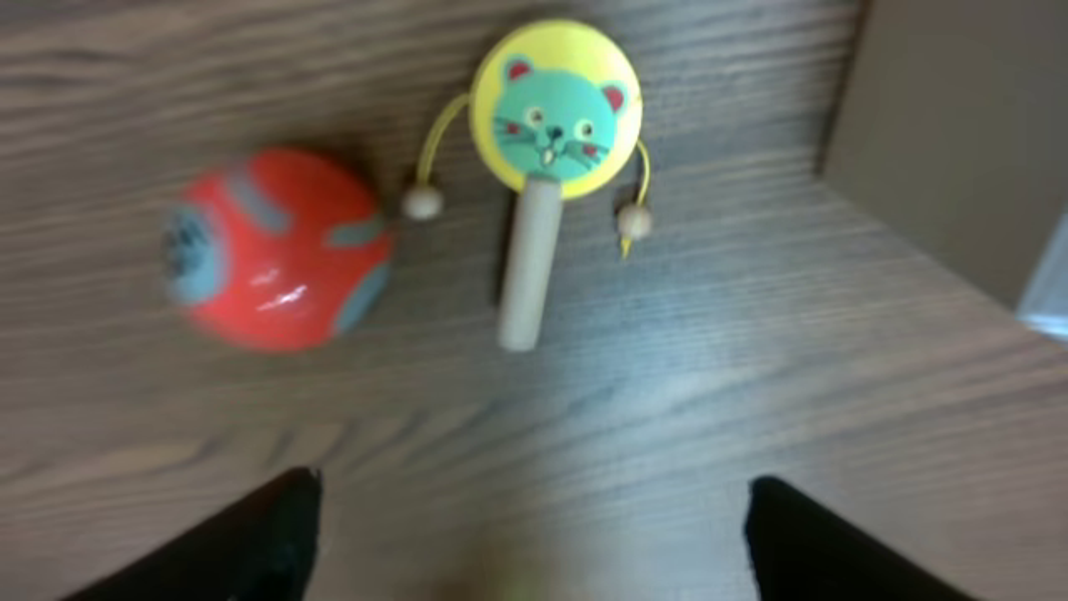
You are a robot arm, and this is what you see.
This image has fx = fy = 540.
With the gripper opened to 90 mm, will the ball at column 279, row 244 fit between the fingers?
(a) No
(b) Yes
(b) Yes
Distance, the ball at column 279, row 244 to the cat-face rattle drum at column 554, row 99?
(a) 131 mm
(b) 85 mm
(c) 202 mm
(b) 85 mm
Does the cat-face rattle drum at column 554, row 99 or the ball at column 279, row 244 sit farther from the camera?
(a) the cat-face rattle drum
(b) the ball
(a) the cat-face rattle drum
